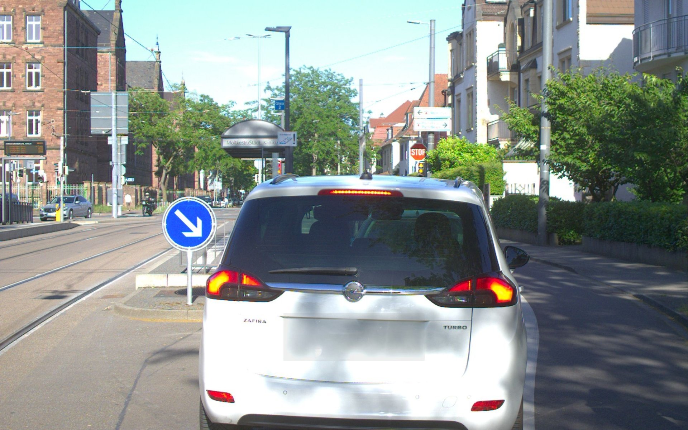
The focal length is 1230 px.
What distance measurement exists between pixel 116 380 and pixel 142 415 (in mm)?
1573

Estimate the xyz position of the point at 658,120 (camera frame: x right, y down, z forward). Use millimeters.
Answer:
(7360, -2083, 28511)

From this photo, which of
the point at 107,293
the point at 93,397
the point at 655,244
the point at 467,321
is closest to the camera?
the point at 467,321

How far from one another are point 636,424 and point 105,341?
6.05m

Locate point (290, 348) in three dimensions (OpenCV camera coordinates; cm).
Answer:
(-27, 70, 631)

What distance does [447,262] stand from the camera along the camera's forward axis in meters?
6.18

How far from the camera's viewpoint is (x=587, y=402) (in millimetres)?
9437

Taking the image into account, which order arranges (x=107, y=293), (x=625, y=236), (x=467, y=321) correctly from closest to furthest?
(x=467, y=321) < (x=107, y=293) < (x=625, y=236)

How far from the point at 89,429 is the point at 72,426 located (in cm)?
23

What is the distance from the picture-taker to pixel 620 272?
79.8 feet

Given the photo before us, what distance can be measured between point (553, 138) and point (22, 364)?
25481 mm

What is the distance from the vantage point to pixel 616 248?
2911cm

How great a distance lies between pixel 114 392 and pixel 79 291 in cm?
978

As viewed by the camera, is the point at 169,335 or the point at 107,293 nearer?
the point at 169,335

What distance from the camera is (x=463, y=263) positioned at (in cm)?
628

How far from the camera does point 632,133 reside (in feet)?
96.3

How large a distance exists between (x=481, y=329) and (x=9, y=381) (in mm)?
5082

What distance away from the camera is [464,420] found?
620cm

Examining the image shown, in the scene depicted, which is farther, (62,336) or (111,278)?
(111,278)

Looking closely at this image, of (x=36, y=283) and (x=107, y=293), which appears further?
(x=36, y=283)

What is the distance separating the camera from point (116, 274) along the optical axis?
22891 millimetres

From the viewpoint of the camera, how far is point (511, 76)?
63643mm

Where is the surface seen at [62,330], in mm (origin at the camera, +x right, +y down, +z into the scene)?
(-3094, 1313, 13588)
